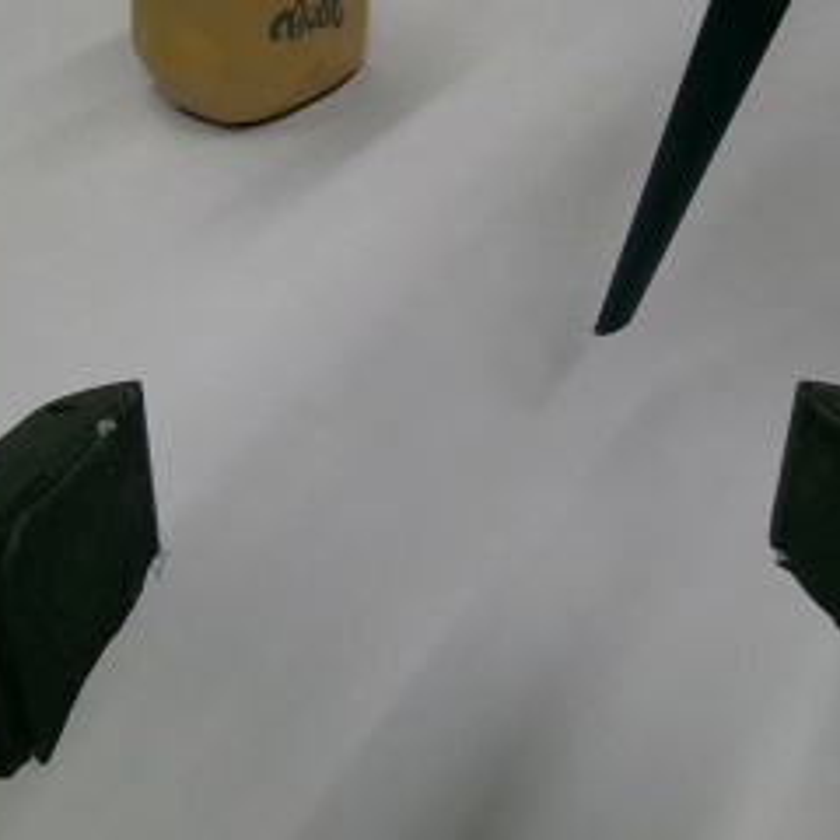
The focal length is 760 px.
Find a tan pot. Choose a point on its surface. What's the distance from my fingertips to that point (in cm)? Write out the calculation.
Where the fingertips would meet: pixel (481, 433), depth ≈ 11.2 cm
Tan pot: pixel (246, 61), depth ≈ 24.6 cm
Ahead = object depth − fingertip depth = 24.6 − 11.2 = 13.4 cm
Right of the fingertips ≈ -6.4 cm
Down from the fingertips ≈ -11.9 cm
Straight-line distance = √(ahead² + right² + down²) = √(13.4² + (-6.4)² + (-11.9)²) = 19.0 cm
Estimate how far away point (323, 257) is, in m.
0.23
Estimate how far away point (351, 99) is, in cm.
27.9
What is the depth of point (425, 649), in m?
0.15
